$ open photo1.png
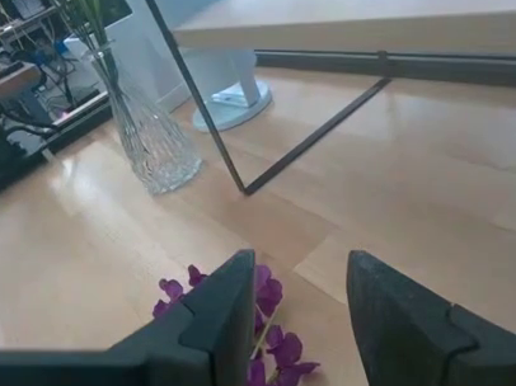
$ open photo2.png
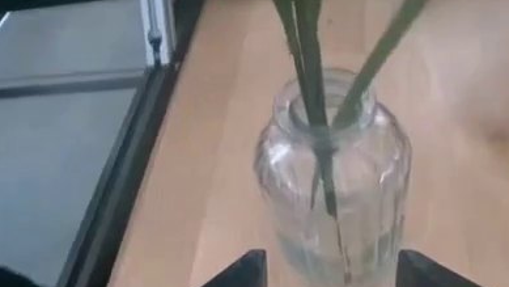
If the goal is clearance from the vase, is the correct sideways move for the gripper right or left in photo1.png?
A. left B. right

B

